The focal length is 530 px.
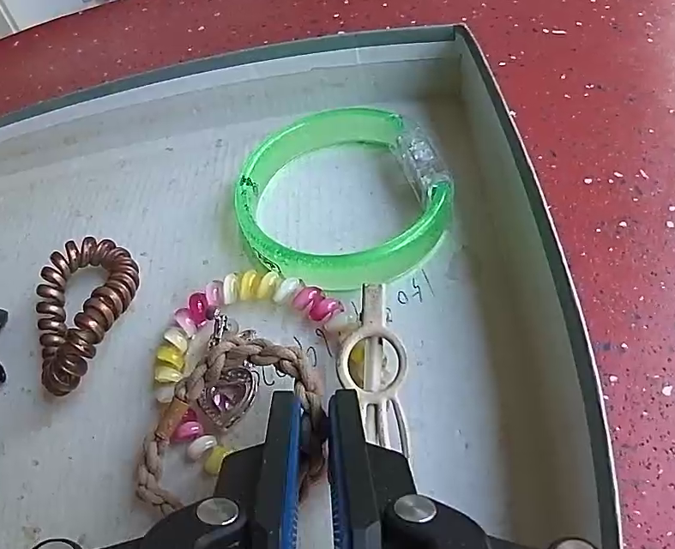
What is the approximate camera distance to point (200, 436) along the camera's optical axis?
142 millimetres

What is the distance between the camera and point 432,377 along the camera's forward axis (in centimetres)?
14.7

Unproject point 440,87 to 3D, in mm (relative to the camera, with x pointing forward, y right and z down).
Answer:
(207, 43, -77)

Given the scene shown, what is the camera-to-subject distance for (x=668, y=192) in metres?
0.175

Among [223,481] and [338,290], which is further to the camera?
[338,290]

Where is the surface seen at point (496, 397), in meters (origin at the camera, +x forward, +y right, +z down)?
(0.141, 0.045, 0.034)

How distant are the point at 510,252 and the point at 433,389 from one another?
0.048 meters

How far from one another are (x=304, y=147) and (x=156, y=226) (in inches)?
2.56

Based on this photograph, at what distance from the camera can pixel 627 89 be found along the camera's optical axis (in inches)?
8.24

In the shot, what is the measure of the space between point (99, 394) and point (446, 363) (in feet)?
0.364

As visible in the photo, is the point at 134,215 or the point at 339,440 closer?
the point at 339,440

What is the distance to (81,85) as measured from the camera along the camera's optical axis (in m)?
0.277

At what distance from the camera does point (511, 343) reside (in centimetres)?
14.8

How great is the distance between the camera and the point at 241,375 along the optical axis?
0.148 metres

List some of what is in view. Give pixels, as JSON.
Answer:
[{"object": "braided bracelet", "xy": [314, 450]}]

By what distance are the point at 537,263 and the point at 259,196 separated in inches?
4.01

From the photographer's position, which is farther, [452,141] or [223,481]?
[452,141]

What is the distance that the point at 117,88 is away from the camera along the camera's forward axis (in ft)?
0.673
